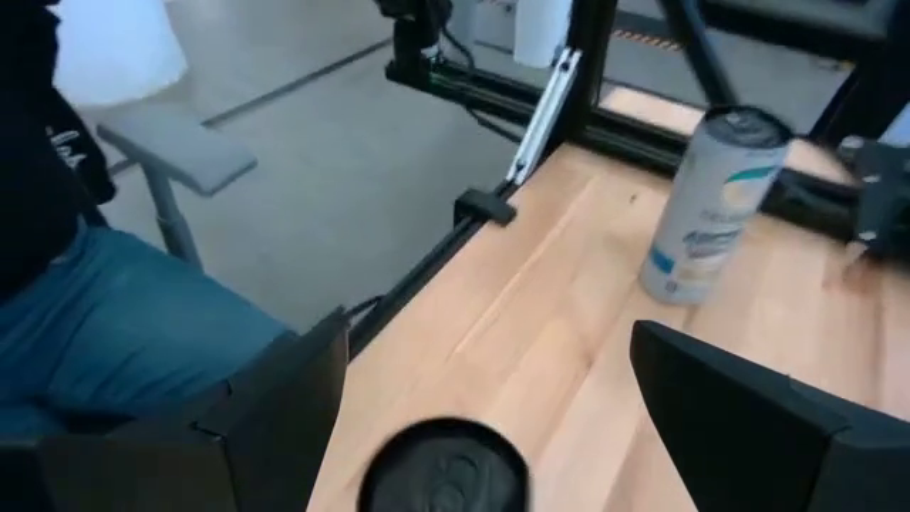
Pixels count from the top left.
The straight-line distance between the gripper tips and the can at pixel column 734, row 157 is 254 millimeters.
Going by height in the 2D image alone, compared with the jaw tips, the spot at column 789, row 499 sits lower.
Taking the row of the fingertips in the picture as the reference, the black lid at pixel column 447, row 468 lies below it.
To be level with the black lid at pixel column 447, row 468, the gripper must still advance 15 millimeters.
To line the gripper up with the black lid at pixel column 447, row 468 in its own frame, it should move 12 millimeters to the left and 57 millimeters down.
